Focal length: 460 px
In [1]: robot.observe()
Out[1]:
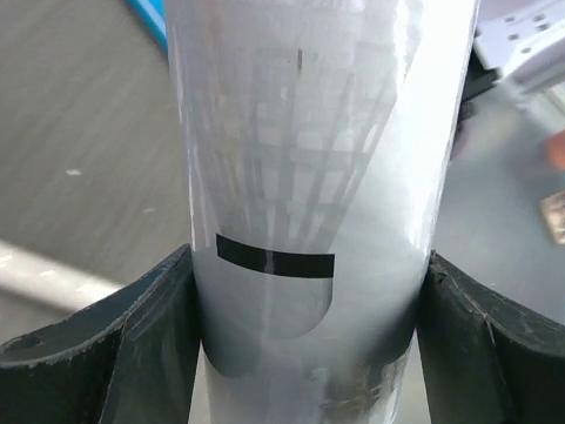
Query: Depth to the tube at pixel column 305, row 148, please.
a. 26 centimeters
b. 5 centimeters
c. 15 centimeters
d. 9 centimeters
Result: d.
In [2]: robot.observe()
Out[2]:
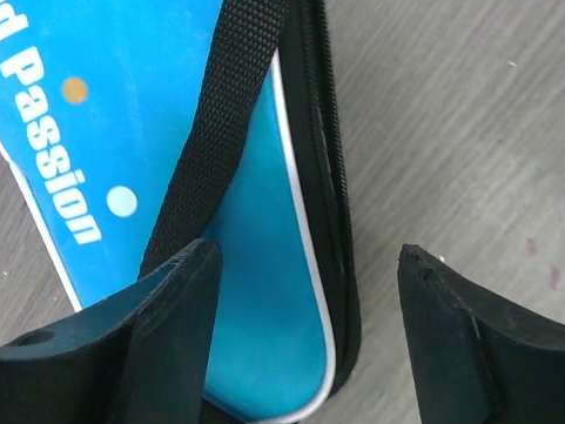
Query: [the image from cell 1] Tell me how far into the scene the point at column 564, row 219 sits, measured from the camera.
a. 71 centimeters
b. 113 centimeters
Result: a.
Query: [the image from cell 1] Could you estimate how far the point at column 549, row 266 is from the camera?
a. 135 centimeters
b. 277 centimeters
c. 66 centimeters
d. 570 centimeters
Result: c.
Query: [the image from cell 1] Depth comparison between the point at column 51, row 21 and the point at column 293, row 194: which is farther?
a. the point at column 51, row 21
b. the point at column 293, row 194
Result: a.
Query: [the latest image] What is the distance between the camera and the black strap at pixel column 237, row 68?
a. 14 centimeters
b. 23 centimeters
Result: a.
